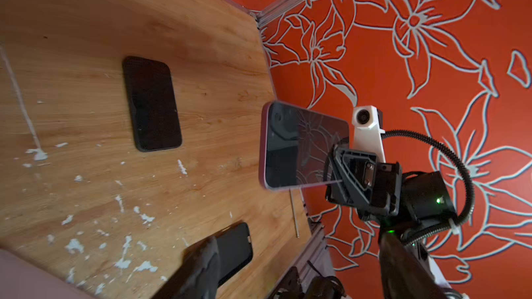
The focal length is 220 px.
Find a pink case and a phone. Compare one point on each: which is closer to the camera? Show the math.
Pink case: at (38, 294), depth ~ 22.6 cm
Phone: at (146, 73), depth ~ 37.8 cm
Compare the depths: 22.6 < 37.8
Closer: pink case
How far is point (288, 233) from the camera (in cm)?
60.7
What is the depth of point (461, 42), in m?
0.574
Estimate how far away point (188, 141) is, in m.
0.423
